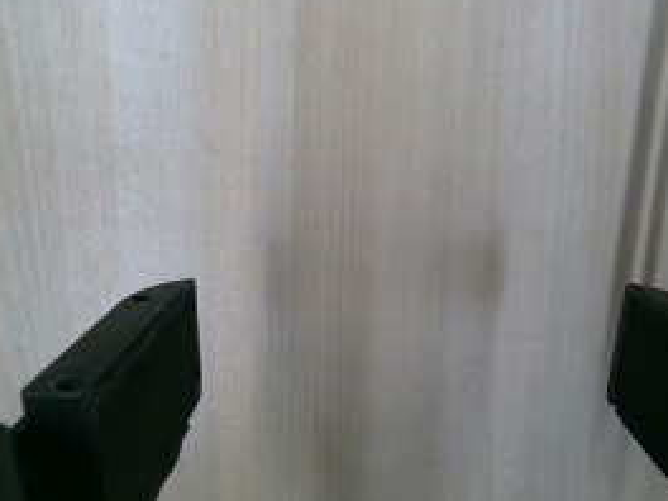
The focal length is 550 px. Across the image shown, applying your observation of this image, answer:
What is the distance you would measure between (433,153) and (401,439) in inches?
2.86

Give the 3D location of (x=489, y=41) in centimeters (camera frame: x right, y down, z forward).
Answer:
(3.6, -4.8, 12.6)

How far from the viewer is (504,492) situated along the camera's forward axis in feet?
0.467

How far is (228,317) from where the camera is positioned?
0.442 feet

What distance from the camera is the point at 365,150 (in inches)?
5.10

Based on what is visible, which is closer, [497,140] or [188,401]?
[188,401]

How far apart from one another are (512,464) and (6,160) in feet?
0.476

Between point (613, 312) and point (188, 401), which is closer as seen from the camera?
point (188, 401)

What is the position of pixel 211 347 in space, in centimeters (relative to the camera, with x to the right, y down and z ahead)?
(-3.0, 2.4, 13.6)

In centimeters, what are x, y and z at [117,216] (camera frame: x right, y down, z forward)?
(-5.1, -0.8, 13.1)

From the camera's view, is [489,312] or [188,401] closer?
[188,401]

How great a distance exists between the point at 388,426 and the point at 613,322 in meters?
0.063

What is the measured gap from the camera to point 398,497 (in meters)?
0.142

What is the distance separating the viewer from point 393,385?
138 mm

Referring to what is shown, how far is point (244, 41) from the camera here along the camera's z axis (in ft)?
0.413

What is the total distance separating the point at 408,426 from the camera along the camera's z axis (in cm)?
13.9

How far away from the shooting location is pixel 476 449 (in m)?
0.141

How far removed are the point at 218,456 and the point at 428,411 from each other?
55 millimetres

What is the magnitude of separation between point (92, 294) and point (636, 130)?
136 millimetres

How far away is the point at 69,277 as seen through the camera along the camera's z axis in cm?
13.3

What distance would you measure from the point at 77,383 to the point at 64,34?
0.303ft
